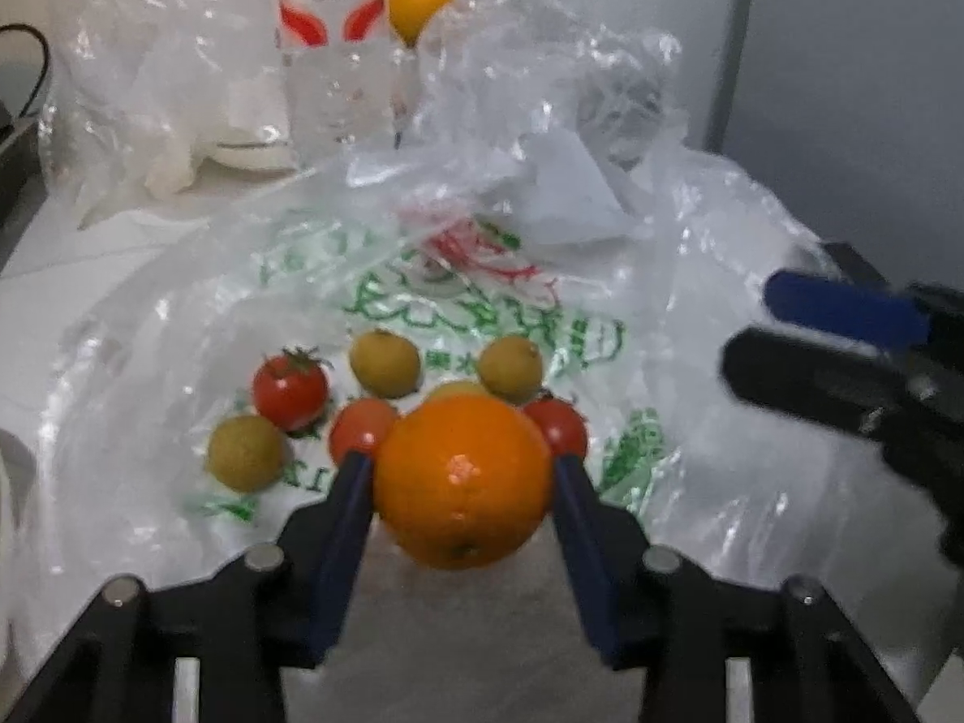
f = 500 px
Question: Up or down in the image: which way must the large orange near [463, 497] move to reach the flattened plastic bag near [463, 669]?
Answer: Down

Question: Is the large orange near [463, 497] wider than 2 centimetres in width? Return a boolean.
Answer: True

